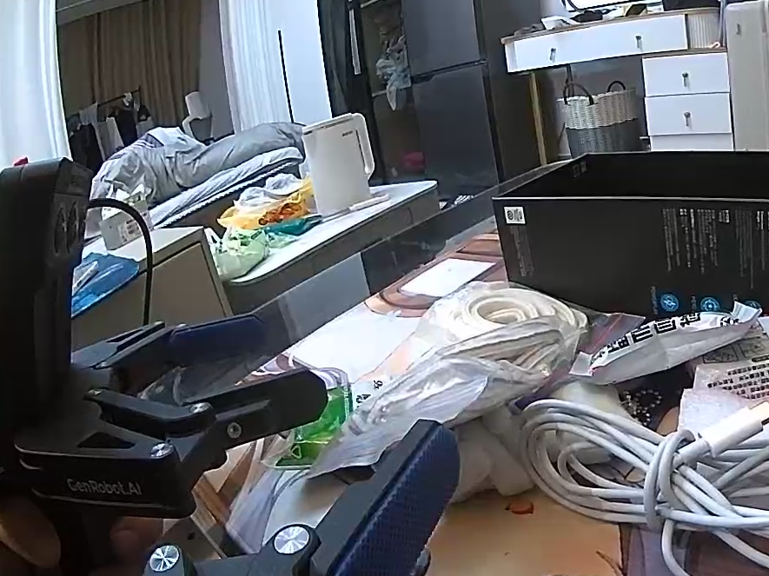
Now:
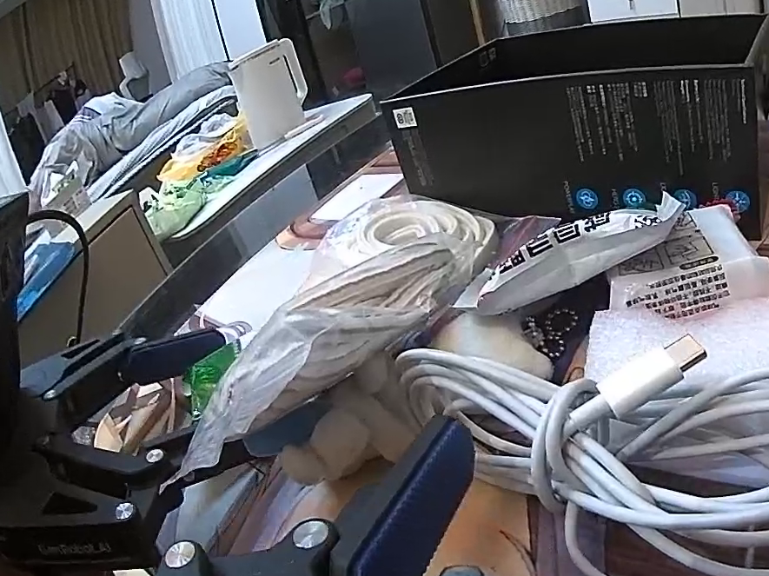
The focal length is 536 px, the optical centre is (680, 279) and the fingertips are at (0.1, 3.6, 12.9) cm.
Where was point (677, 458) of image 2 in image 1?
[747, 496]
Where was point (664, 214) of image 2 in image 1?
[742, 317]
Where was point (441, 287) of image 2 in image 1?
[555, 359]
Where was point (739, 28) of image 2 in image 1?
out of view
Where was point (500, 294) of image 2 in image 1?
[609, 369]
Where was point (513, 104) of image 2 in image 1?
[614, 217]
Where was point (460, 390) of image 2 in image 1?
[584, 434]
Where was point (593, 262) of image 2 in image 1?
[684, 351]
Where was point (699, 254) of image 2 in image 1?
[767, 351]
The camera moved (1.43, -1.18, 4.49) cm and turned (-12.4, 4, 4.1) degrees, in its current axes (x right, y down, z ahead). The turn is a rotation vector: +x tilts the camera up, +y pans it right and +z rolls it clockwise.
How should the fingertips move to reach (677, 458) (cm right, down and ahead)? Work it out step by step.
Match in image 1: (747, 496)
Lens distortion: too large to triangulate
Depth by eye ≈ 12.5 cm
Right of the camera = (x - centre x) * depth / focal length = (677 - 680) * 12.5 / 536 = -0.1 cm
Down from the camera = (y - centre y) * depth / focal length = (458 - 279) * 12.5 / 536 = 4.2 cm
Offset = (right, down, depth) - fingertips = (-0.1, 4.2, 12.5) - (0.1, 3.6, 12.9) = (-0.2, 0.6, -0.4) cm
Would closing now pinch that exact spot? yes
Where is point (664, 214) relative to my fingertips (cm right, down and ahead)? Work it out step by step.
Match in image 1: (742, 317)
Lens distortion: small
With the camera's turn undone = (742, 317) rotated by (12.4, -4, -4.1) degrees = (703, 197)
Parallax in x = 703 - 664 = 39 px
Pixels from centre = 703 - 680 = 23 px
Depth = (focal length * move right - pixels from centre * move ahead) / parallax = (536 * 1.43 - 23 * 4.49) / 39 = (766.48 - 103.27) / 39 = 663.21 / 39 = 17.0 cm
Right of the camera = (x - centre x) * depth / focal length = (664 - 680) * 17.0 / 536 = -0.5 cm
Down from the camera = (y - centre y) * depth / focal length = (214 - 279) * 17.0 / 536 = -2.1 cm
Offset = (right, down, depth) - fingertips = (-0.5, -2.1, 17.0) - (0.1, 3.6, 12.9) = (-0.6, -5.7, 4.1) cm
Would closing now pinch that exact spot? no
